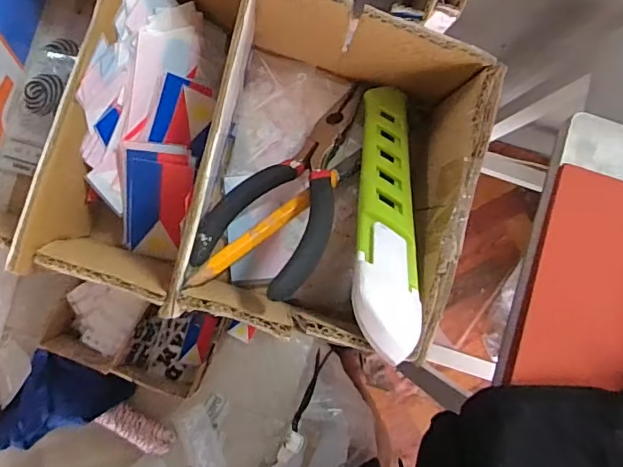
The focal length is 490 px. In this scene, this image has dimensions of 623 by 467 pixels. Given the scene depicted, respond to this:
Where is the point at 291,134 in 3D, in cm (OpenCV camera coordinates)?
(-1.2, -5.8, 28.3)

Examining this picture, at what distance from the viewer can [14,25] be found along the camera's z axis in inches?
9.72

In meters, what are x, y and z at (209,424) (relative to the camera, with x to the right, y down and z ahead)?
(-0.120, 0.222, 0.587)

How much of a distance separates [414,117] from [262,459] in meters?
0.467

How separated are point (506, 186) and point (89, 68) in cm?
121.1

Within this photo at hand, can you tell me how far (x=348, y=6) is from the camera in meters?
0.228

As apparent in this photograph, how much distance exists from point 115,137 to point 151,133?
0.019 m

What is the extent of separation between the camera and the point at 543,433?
0.480 m

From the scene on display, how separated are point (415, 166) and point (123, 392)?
1.419 ft

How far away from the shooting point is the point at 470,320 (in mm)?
1443

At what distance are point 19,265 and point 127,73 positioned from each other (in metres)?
0.104

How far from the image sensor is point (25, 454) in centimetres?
58.3

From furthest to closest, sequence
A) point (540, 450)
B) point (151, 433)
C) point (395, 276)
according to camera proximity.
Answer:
point (151, 433) > point (540, 450) > point (395, 276)

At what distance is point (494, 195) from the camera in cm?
130.0

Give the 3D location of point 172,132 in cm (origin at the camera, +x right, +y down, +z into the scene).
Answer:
(-7.5, -5.4, 25.7)

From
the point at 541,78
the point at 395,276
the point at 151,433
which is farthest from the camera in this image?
the point at 541,78

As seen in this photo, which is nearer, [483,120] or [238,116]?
[483,120]

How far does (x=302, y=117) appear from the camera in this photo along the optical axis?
286 millimetres

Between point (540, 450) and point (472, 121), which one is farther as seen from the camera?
point (540, 450)

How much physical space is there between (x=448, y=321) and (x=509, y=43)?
0.798 meters

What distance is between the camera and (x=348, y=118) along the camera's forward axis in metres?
0.275

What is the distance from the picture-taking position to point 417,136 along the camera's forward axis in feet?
0.957

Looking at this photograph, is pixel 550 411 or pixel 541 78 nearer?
pixel 550 411
